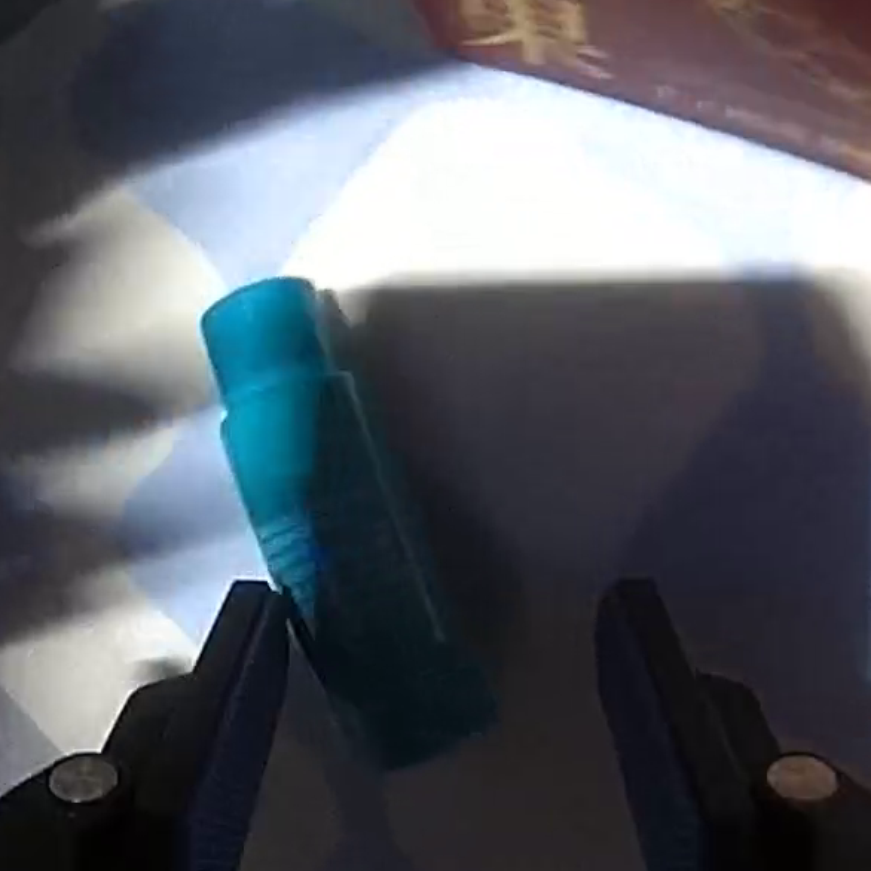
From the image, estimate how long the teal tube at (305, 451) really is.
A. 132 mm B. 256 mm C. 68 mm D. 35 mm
C
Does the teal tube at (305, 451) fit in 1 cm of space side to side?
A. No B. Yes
A
